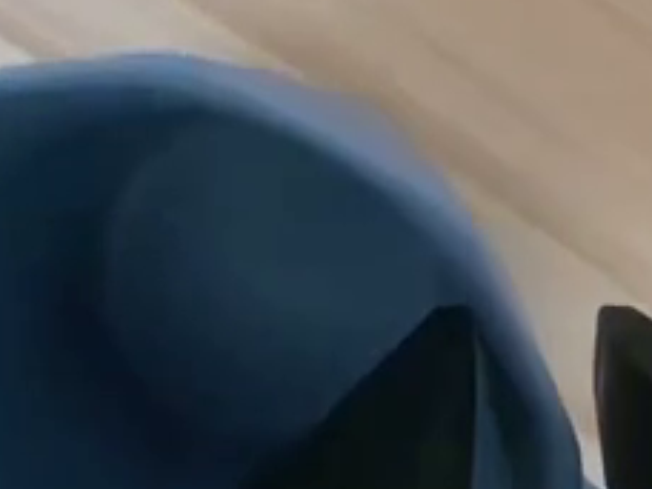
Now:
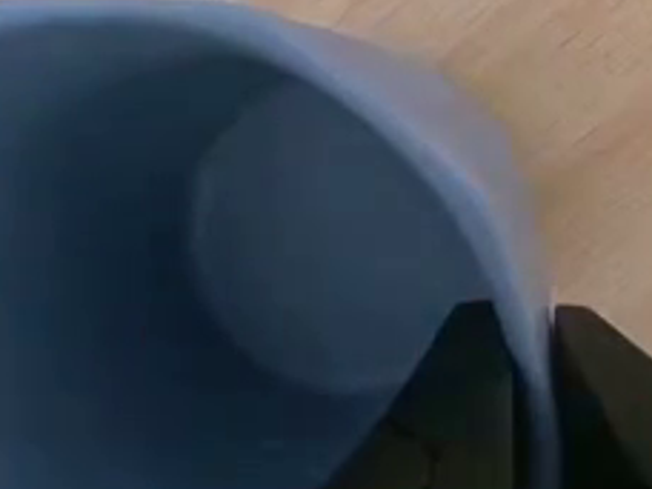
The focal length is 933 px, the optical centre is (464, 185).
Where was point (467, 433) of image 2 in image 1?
on the gripper
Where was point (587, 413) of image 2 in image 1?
on the gripper
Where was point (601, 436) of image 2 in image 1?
on the gripper
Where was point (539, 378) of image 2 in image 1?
on the gripper
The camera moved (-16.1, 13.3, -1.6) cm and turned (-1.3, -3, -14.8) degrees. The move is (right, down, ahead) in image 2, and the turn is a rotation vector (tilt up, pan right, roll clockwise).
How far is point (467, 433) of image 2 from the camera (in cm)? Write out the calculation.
Match in image 1: it moves with the camera, so can't triangulate
Depth ≈ 7.3 cm
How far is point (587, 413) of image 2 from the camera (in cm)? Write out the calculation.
Match in image 1: it moves with the camera, so can't triangulate
Depth ≈ 8.4 cm
